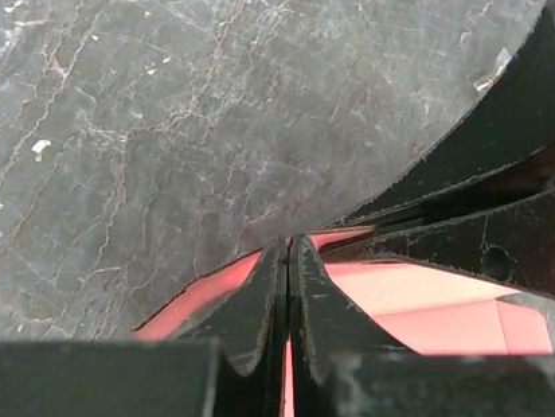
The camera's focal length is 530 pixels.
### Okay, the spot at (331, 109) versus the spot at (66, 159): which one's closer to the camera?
spot at (66, 159)

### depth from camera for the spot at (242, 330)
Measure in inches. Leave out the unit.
3.4

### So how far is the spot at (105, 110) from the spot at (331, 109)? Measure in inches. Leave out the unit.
4.5

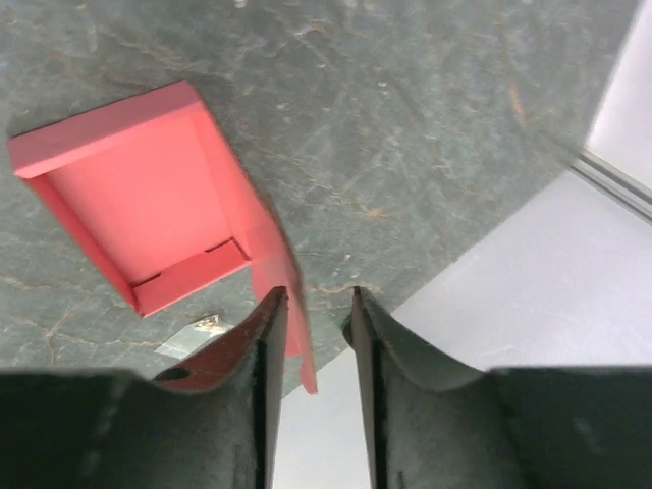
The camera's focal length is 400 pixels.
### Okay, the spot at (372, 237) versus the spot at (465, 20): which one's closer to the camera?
spot at (465, 20)

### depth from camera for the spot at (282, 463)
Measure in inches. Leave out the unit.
24.0

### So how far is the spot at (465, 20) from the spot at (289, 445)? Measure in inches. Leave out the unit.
23.4

